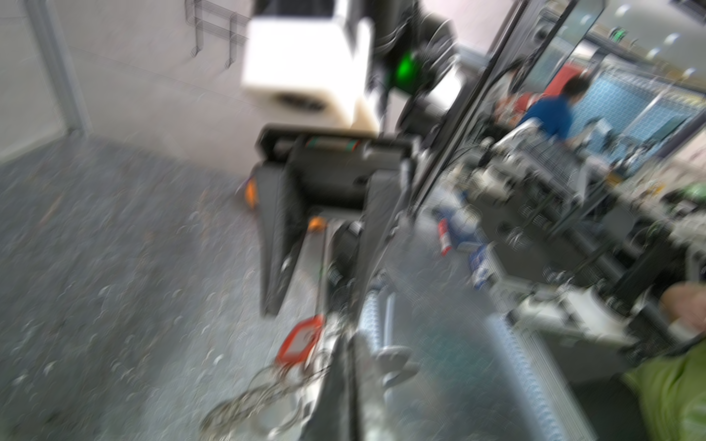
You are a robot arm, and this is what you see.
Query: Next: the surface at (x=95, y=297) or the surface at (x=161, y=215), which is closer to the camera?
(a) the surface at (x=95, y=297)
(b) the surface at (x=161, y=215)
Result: (a) the surface at (x=95, y=297)
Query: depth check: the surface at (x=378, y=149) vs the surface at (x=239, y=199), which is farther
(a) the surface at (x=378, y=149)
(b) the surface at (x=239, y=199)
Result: (b) the surface at (x=239, y=199)
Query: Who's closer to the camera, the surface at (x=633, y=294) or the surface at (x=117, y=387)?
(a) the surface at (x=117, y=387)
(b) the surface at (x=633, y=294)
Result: (a) the surface at (x=117, y=387)
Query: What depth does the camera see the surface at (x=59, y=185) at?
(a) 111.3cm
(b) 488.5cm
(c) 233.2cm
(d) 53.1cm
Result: (d) 53.1cm
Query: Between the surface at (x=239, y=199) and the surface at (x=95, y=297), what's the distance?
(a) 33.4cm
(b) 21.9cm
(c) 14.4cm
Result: (a) 33.4cm
